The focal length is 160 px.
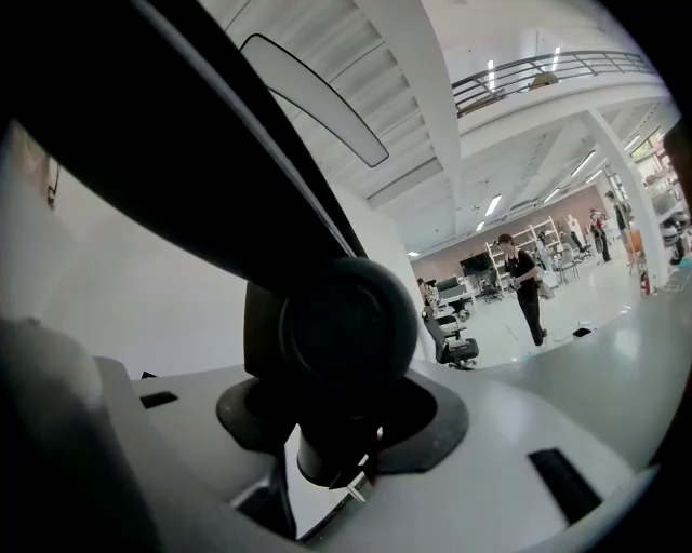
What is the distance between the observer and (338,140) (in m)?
1.206

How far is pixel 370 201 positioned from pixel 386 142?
0.966m

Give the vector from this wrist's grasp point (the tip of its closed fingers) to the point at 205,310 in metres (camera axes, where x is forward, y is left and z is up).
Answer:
(0.367, 0.512, -0.085)

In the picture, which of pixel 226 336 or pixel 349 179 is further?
pixel 349 179

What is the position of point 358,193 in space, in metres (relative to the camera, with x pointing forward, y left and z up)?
(2.082, -0.131, 1.071)

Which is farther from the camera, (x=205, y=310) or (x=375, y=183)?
(x=375, y=183)

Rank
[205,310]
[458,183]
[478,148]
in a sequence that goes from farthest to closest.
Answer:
1. [458,183]
2. [478,148]
3. [205,310]

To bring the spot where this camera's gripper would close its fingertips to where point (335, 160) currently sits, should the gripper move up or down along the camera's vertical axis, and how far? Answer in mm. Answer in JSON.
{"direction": "up", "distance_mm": 1163}

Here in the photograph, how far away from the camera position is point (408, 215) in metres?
3.157

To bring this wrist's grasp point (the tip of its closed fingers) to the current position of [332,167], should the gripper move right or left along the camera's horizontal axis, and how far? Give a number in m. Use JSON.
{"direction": "left", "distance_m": 0.161}

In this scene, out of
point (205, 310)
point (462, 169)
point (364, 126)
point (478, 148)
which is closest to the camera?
point (205, 310)

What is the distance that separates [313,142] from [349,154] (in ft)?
1.325

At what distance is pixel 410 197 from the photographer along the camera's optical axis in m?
2.470

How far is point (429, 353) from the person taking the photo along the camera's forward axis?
216.3cm

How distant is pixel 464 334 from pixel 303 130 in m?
4.342

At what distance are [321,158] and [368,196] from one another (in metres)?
0.996

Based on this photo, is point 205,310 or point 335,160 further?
point 335,160

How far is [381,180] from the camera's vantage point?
6.327ft

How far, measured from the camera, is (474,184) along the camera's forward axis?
2.415 metres

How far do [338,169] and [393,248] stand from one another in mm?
1368

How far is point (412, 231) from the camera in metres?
4.212

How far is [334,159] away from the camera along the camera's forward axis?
1.405 meters

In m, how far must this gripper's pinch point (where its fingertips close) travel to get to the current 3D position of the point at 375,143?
1.300

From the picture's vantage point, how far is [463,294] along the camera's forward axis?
149.77 inches

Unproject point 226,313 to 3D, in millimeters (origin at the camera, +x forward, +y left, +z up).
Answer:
(533, 471, -158)

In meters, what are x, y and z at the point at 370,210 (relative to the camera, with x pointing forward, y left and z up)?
(2.243, -0.309, 0.901)

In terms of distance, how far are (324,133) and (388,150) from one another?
0.717 metres
